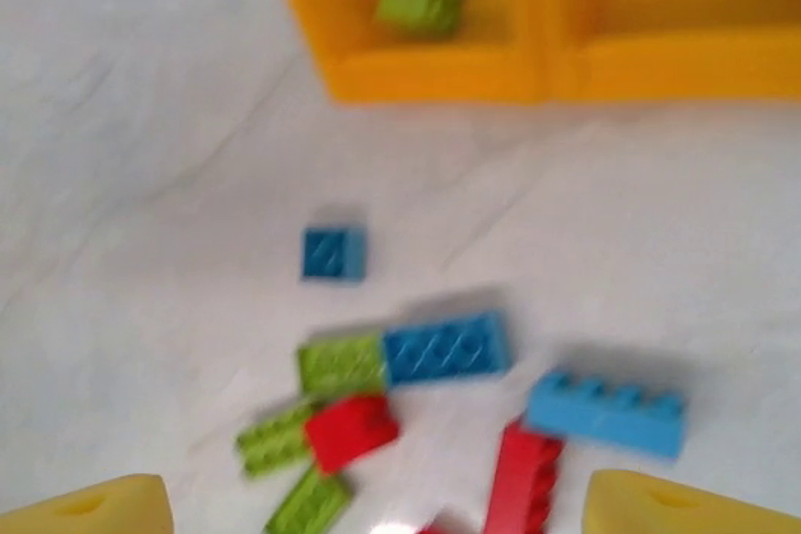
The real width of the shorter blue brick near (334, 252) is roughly 0.035 m.
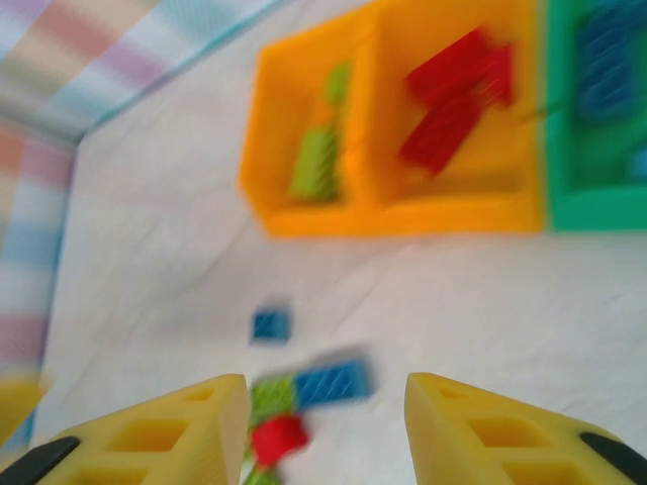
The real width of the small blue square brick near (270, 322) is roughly 0.035 m.
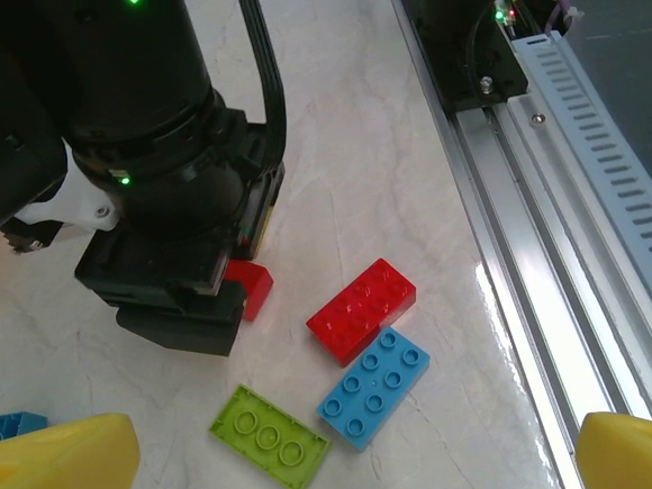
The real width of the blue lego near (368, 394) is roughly 0.032 m.
